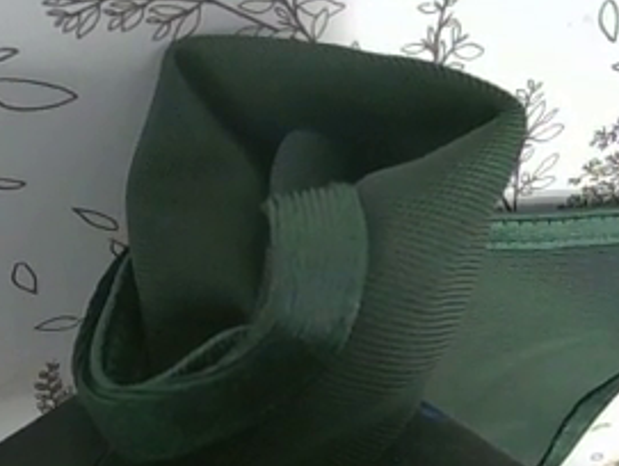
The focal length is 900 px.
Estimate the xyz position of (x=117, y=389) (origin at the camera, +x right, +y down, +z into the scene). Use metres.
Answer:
(-0.021, 0.017, 0.097)

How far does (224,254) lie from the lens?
111 mm

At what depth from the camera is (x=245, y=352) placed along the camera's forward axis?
3.70 inches

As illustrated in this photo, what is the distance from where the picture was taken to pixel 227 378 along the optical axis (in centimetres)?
9.4

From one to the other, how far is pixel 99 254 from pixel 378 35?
0.051 meters

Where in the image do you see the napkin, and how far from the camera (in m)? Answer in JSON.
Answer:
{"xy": [302, 240], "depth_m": 0.097}

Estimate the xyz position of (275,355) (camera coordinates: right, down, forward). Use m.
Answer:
(-0.004, 0.013, 0.094)

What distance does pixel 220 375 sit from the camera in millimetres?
94

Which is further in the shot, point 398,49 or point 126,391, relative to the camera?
point 398,49

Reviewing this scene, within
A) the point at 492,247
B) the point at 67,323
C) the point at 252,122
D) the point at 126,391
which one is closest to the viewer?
the point at 126,391

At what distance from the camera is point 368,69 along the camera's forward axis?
4.69 inches

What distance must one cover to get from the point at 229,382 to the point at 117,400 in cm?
1.2

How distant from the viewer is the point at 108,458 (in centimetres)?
8.6

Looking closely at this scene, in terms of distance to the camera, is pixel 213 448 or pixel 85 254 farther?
pixel 85 254

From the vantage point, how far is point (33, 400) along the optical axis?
147 millimetres

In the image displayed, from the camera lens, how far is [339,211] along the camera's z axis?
10.0 cm

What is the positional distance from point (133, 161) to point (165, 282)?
17 mm

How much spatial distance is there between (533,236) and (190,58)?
85mm
